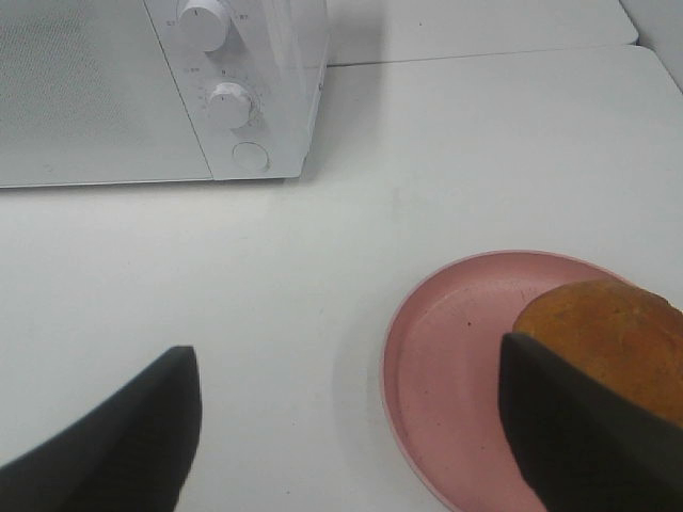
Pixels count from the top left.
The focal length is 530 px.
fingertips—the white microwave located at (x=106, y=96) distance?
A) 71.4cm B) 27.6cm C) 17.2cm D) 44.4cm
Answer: D) 44.4cm
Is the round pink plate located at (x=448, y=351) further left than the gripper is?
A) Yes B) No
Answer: B) No
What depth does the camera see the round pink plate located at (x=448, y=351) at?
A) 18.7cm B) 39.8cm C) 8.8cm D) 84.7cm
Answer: B) 39.8cm
